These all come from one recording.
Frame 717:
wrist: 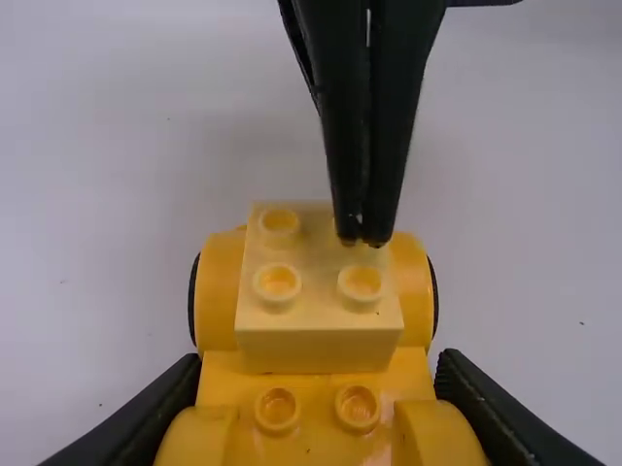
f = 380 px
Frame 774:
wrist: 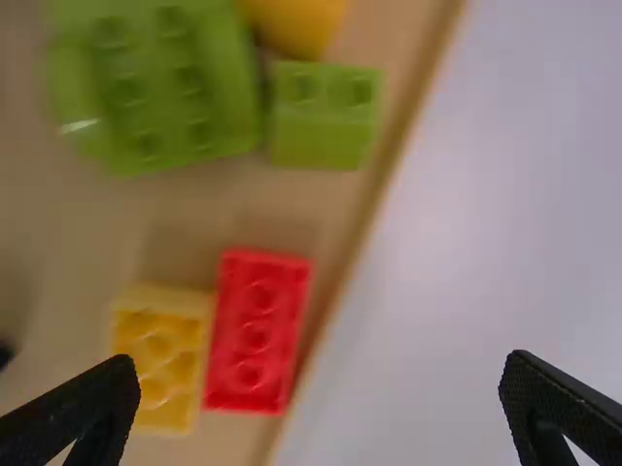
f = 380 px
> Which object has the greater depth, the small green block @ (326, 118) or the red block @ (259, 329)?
I'd go with the red block.
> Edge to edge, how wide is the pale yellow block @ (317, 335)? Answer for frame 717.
It's about 3.0 cm across.
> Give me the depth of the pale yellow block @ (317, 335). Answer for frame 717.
Around 6.9 cm.
